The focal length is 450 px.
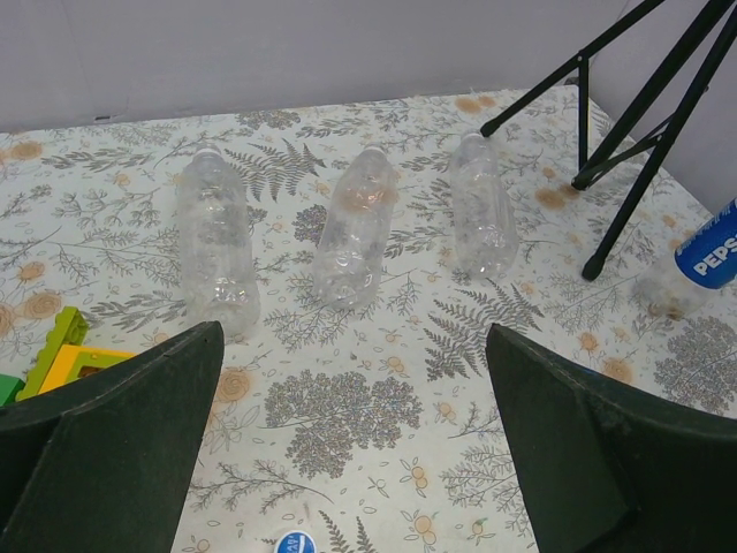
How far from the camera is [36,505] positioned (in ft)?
0.216

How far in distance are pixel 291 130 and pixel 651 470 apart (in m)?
0.565

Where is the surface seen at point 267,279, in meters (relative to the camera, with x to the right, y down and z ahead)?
(-0.088, -0.001, 0.435)

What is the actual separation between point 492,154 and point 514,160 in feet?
0.338

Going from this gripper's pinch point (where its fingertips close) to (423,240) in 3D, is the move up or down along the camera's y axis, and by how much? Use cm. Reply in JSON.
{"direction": "up", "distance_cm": 6.3}

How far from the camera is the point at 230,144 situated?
0.536 metres

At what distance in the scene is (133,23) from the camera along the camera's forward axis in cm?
46.2

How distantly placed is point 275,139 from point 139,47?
0.563ft

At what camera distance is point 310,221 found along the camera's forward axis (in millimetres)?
488

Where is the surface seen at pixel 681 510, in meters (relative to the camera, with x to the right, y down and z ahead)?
(0.044, 0.032, 0.062)

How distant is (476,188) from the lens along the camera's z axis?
51.7 centimetres

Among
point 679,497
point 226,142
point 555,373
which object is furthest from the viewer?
point 226,142

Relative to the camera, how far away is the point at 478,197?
51.0 cm

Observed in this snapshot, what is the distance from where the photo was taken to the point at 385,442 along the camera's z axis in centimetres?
36.4

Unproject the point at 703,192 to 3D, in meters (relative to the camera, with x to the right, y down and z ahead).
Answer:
(0.521, -0.133, 0.676)

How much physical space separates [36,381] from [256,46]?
1.398 ft

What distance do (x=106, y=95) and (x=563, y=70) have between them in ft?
1.733

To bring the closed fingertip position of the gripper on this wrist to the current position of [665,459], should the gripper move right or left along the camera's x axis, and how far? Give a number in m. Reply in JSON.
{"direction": "right", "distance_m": 0.045}

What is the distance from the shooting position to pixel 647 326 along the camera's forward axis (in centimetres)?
48.9

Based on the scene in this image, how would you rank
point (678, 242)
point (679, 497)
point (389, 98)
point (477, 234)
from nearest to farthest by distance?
point (679, 497) < point (477, 234) < point (678, 242) < point (389, 98)

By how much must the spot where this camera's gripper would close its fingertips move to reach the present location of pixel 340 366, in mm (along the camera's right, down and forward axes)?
(-15, 57, 247)

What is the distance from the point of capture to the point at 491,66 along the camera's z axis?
2.333 ft

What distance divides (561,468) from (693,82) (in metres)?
0.471

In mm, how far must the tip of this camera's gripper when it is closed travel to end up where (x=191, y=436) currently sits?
57

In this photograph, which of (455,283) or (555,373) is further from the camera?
(455,283)

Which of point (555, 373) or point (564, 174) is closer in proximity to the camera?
point (555, 373)

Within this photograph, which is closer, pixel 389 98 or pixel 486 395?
pixel 486 395
